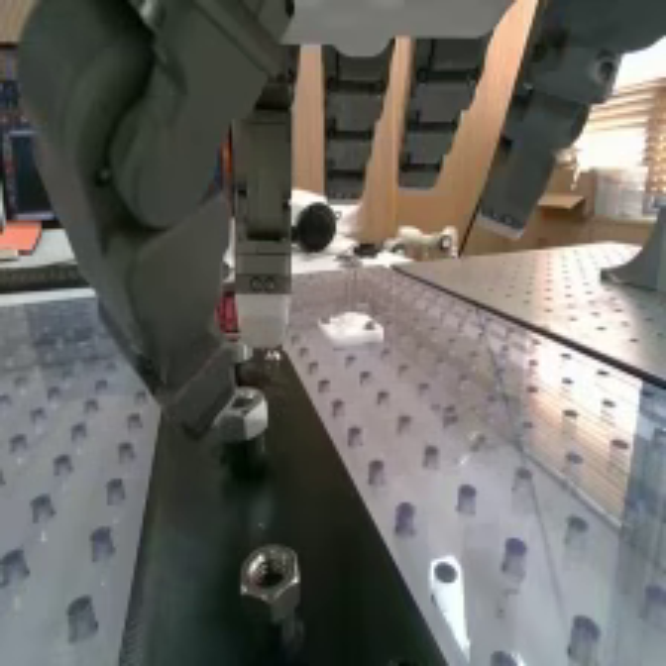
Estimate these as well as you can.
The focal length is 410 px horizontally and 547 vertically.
### So how far away from us is the metal nut at pixel <242, 414> in this picture? A rough figure will do. Answer in a sentence.
From the viewpoint of this photo, the metal nut at pixel <242, 414> is 15 cm away.

### Checking: how far is pixel <343, 590> from my camera right now? A rough figure will do. Answer in a sentence.
The range from the camera to pixel <343, 590> is 10 cm.

### What's the z-distance of pixel <319, 527> from the camera? A rough figure will do. Answer in a sentence.
Along the camera's viewing axis, pixel <319, 527> is 12 cm out.

### Find the distance between pixel <471, 414> and the camera. A rough figure will do. Answer in a sentence.
From the viewpoint of this photo, pixel <471, 414> is 19 cm away.

### If you measured straight from pixel <560, 295> to the metal nut at pixel <242, 414> with a ruler, what would you get? A rough figure will do. Answer in a sentence.
Taking depth into account, pixel <560, 295> and the metal nut at pixel <242, 414> are 34 cm apart.

### From pixel <527, 474>, how far is pixel <117, 551>? A rough figure will do. Answer in a sentence.
Between pixel <527, 474> and pixel <117, 551>, the distance is 14 cm.

